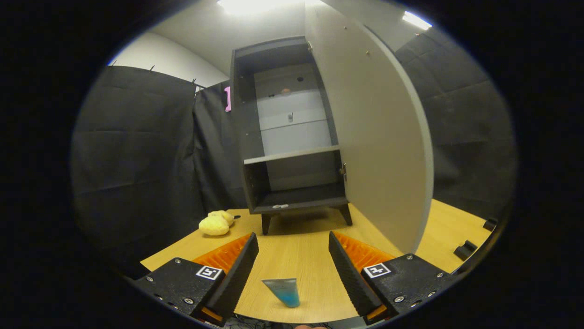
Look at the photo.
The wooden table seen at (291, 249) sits 0.414 m from the camera.
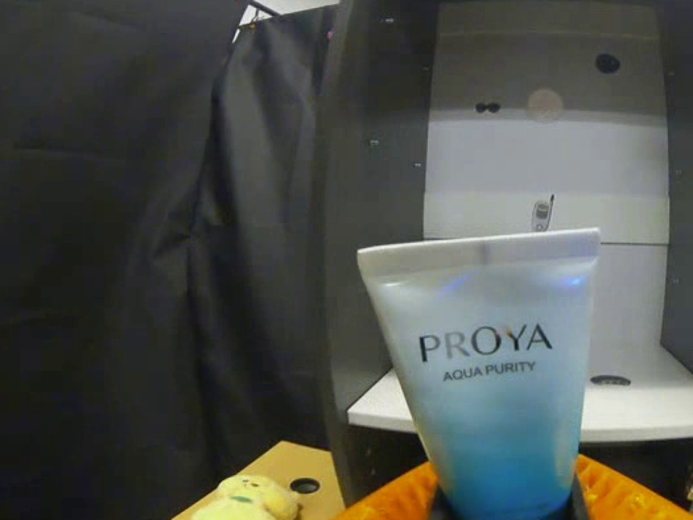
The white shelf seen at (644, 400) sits 0.306 m from the camera.
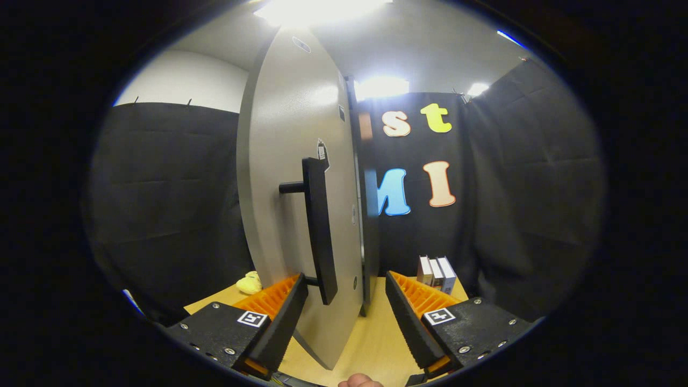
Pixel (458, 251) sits 0.983 m from the camera.
